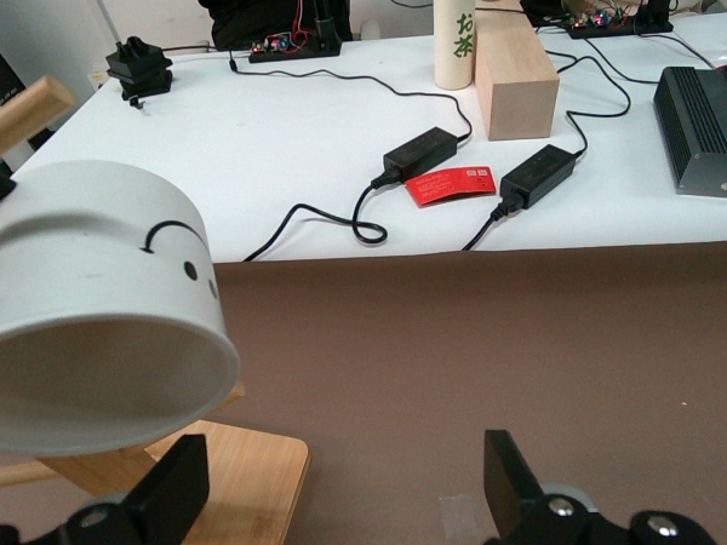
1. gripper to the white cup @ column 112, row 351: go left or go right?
Left.
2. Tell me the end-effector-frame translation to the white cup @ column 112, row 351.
Left by 0.107 m / up by 0.021 m / forward by 0.043 m.
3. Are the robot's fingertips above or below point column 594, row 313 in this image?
Below.
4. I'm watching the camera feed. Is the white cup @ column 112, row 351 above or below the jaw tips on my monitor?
Above.
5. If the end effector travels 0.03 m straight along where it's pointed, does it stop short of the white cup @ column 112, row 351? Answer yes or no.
Yes.
